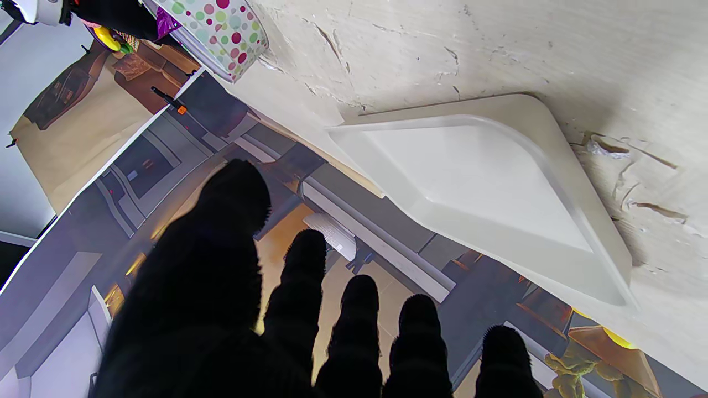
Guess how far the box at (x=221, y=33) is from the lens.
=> From the lens, the box at (x=221, y=33) is about 33.9 centimeters away.
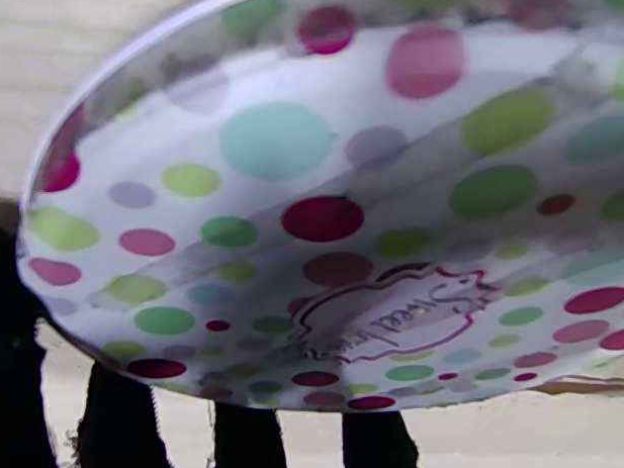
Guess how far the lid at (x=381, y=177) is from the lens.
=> From the lens, the lid at (x=381, y=177) is about 6.3 centimeters away.
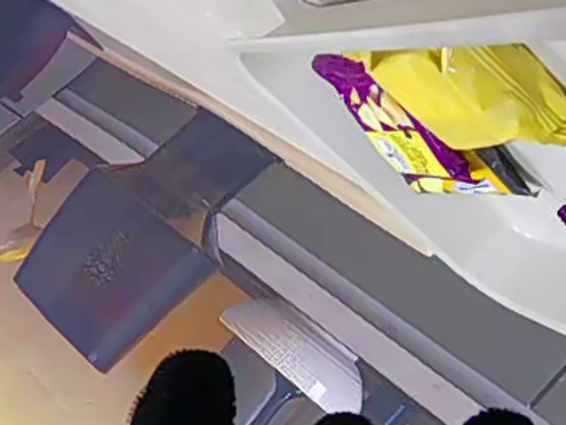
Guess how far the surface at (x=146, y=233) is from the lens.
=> From the lens, the surface at (x=146, y=233) is about 72.2 centimeters away.
